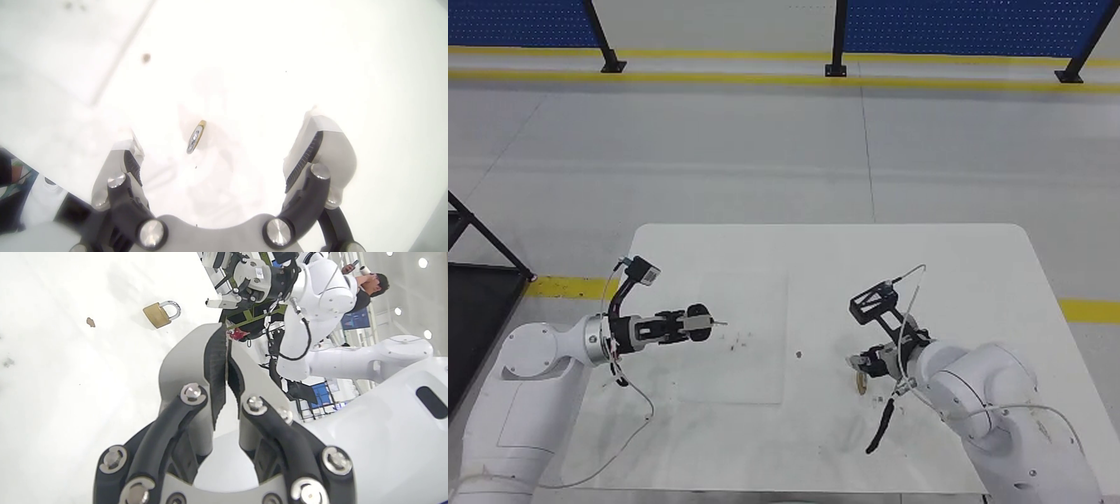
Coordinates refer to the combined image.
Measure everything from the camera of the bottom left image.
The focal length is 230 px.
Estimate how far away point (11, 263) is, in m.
0.220
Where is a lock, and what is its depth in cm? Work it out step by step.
Location: (161, 314)
Edge pixels: (158, 302), (168, 324)
Span in the image = √((168 − 158)² + (324 − 302)²) = 24 px
Physical span ≈ 4.2 cm
Distance from the camera = focal length × physical span / span in the image = 230 × 4.2 / 24 = 40.2 cm
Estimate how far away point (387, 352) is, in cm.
55.1
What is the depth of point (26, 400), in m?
0.197
